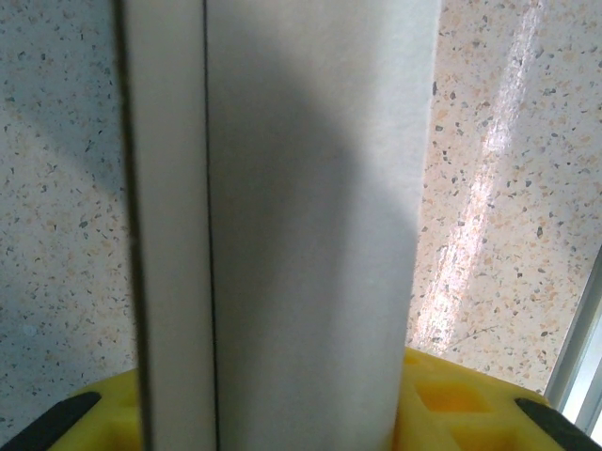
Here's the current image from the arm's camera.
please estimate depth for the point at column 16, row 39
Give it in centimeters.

Approximately 17.2 centimeters

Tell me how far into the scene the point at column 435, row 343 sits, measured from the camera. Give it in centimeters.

Approximately 18.9 centimeters

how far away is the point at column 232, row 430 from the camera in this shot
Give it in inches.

Approximately 2.5 inches

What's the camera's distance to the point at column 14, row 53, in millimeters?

Approximately 173 millimeters

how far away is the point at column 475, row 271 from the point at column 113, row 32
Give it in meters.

Approximately 0.206 meters

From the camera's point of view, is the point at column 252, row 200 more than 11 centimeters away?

No

